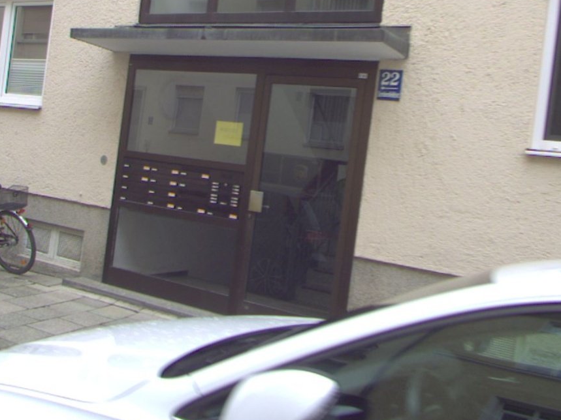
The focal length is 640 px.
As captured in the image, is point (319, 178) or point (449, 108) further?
point (319, 178)

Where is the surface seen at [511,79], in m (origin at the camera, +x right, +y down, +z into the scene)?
(1.74, -0.95, 4.94)

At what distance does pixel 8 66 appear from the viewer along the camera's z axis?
7.77 m

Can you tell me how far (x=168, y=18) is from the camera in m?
6.47

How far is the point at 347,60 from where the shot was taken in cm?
556

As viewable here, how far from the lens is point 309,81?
5.69 meters

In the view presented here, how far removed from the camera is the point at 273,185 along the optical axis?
9.15 metres

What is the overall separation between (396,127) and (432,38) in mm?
744

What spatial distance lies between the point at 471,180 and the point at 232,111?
3.70 meters

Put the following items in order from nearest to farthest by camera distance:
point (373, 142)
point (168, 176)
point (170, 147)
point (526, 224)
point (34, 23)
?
point (526, 224) → point (373, 142) → point (168, 176) → point (170, 147) → point (34, 23)

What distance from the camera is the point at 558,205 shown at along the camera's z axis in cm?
480

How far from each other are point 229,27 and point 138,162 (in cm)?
164

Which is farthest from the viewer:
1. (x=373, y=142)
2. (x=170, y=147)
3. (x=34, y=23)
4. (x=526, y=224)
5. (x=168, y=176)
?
(x=34, y=23)

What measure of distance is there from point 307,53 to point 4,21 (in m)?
4.38

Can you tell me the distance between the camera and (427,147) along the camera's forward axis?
5.24 metres

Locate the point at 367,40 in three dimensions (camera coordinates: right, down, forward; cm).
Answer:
(65, -123, 483)

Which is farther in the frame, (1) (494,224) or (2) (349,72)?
(2) (349,72)

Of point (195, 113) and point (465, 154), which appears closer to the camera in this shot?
point (465, 154)

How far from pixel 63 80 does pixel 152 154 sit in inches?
52.0

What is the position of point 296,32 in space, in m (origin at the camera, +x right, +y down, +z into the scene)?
(0.12, -1.36, 5.08)

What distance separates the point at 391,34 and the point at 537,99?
1272 mm

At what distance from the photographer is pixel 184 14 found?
21.1 feet

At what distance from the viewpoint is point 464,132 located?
16.7 ft
